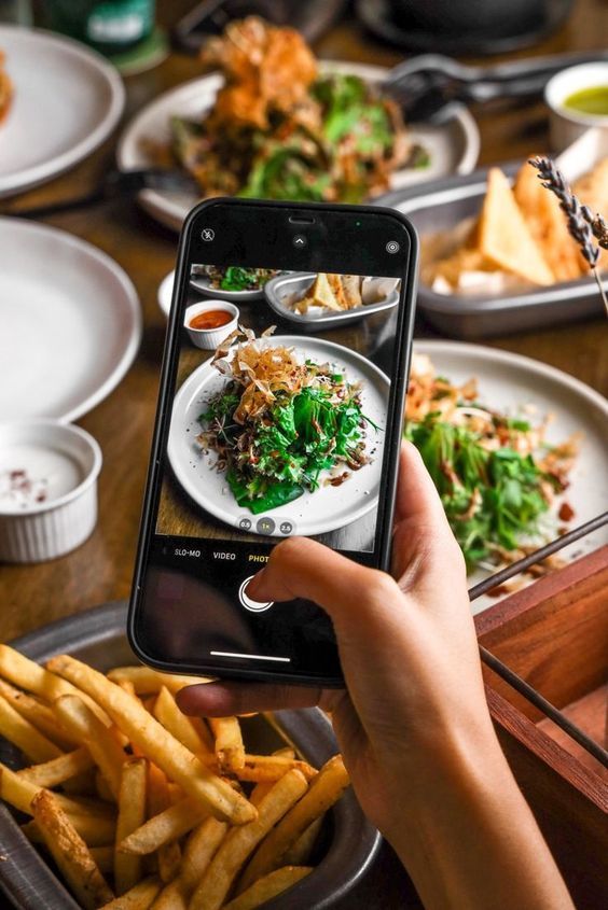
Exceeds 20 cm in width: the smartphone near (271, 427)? No.
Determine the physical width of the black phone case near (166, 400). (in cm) About 7.9 cm.
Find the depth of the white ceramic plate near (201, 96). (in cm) About 106.6 cm.
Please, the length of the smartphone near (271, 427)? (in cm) About 15.8 cm.
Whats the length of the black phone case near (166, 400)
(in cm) About 15.8 cm.
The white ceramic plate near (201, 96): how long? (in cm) About 21.8 cm.
